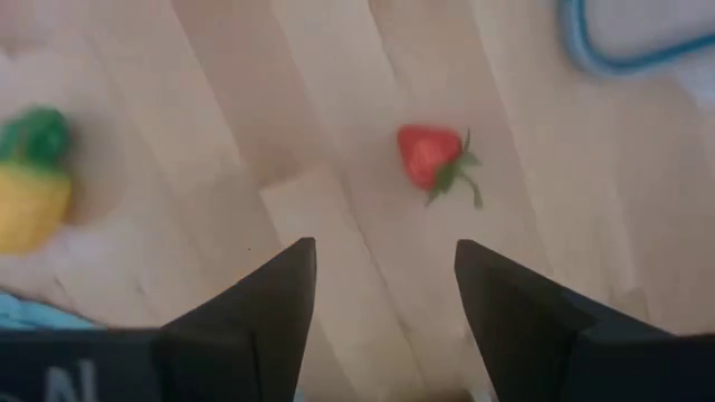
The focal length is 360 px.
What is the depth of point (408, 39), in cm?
18.4
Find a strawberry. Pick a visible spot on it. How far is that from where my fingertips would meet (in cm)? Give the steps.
Where the fingertips would meet: pixel (391, 258), depth ≈ 10.9 cm
Strawberry: pixel (436, 152), depth ≈ 17.1 cm
Forward = object depth − fingertip depth = 17.1 − 10.9 = 6.2 cm
Right of the fingertips ≈ 2.7 cm
Down from the fingertips ≈ -4.0 cm
Distance = √(forward² + right² + down²) = √(6.2² + 2.7² + (-4.0)²) = 7.9 cm
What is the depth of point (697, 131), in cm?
18.6
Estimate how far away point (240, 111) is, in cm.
19.7
